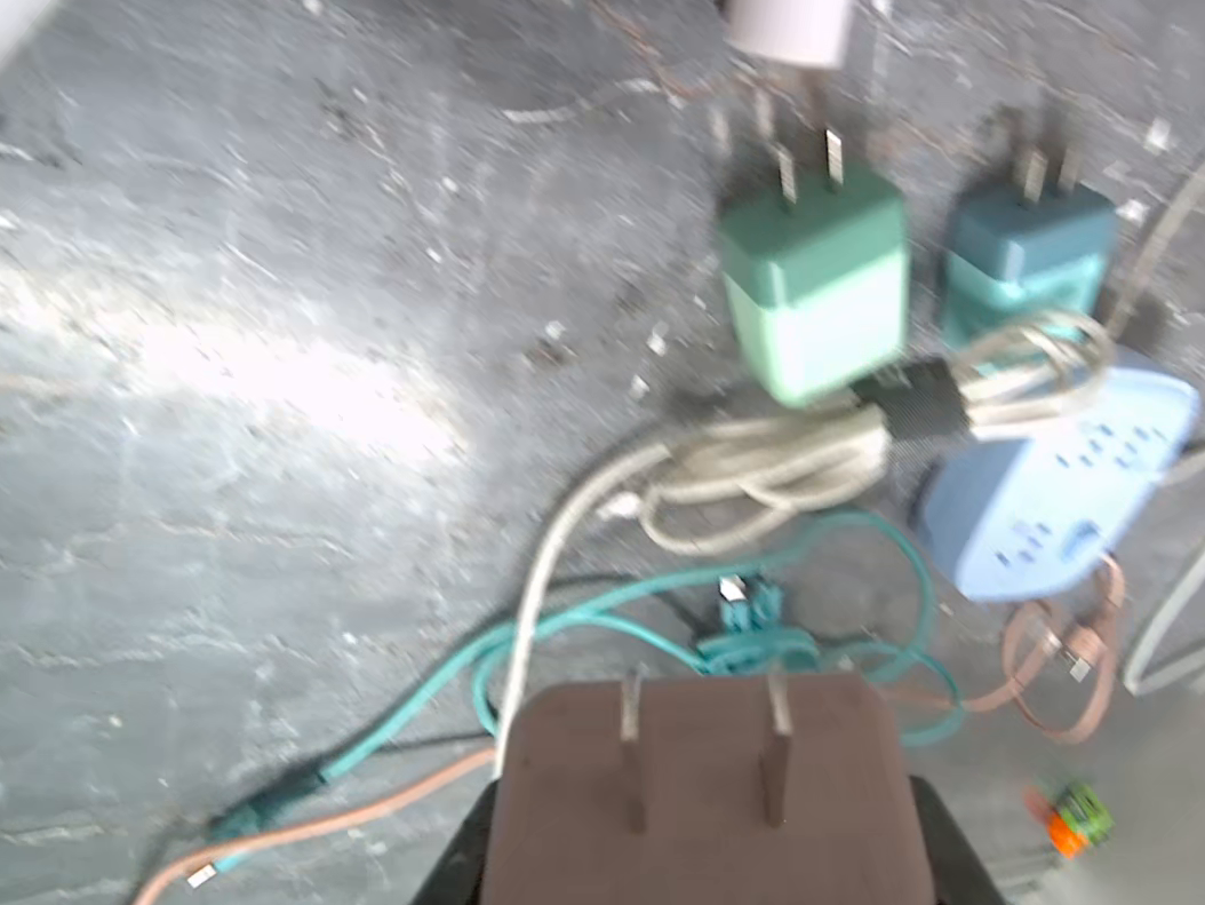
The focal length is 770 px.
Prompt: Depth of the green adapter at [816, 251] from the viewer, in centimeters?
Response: Approx. 17.5cm

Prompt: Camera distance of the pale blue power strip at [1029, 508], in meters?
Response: Approx. 0.273m

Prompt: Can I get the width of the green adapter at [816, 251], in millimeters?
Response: Approx. 44mm

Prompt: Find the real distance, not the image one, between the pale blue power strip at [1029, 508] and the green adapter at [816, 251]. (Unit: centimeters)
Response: Approx. 14.9cm

